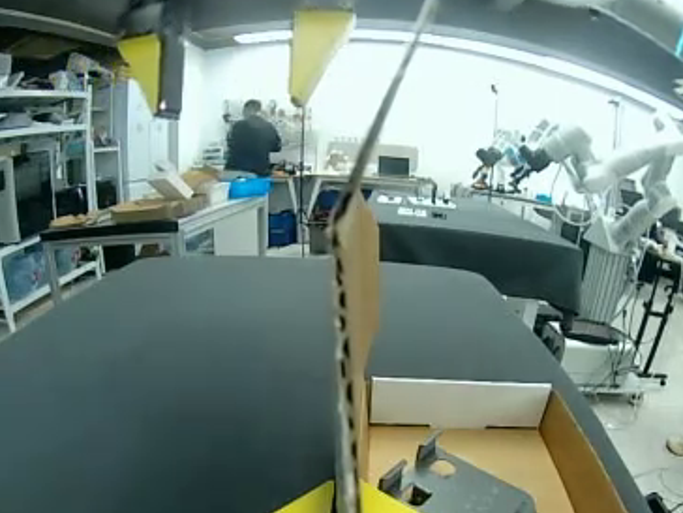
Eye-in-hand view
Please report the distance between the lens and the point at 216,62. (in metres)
The depth is 4.434 meters.
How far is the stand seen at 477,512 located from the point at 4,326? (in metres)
It comes to 3.122 meters.
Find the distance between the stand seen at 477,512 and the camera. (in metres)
The stand seen at 477,512 sits about 0.178 meters away.
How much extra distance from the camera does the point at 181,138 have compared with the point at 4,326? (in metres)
Looks like 2.115 meters.
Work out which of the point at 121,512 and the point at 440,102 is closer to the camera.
Going with the point at 121,512.
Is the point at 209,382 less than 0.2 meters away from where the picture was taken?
no
